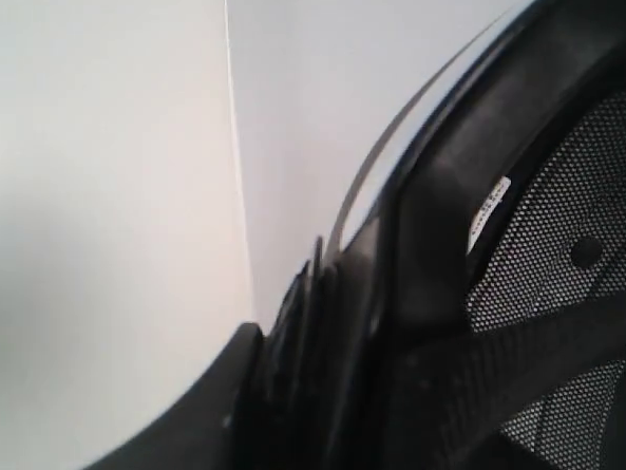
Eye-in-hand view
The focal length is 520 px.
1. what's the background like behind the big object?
it's just plain, pale whitish-grey surfaces, with a straight vertical edge between a lighter and a darker part.
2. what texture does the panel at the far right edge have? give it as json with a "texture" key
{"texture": "mesh with lots of tiny holes"}
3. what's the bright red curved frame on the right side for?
the curved frame on the right isn't red, it's black, and i can't tell for sure what it's for.
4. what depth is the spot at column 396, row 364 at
7.8 cm, roughly.
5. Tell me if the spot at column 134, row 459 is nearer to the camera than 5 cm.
No.
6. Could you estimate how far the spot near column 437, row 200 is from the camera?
About 8.9 cm.
